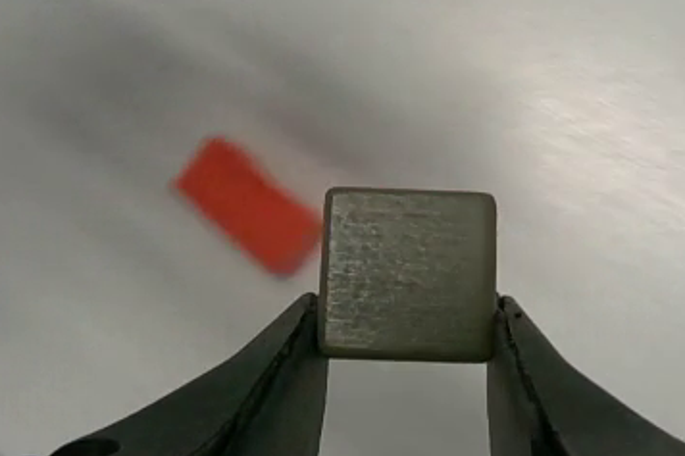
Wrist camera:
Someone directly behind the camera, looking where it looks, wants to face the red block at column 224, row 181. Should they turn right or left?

left

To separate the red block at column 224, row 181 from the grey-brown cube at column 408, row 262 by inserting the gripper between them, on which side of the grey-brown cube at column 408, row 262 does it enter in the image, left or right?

left

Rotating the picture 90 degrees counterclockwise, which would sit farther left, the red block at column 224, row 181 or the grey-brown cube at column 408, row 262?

the red block

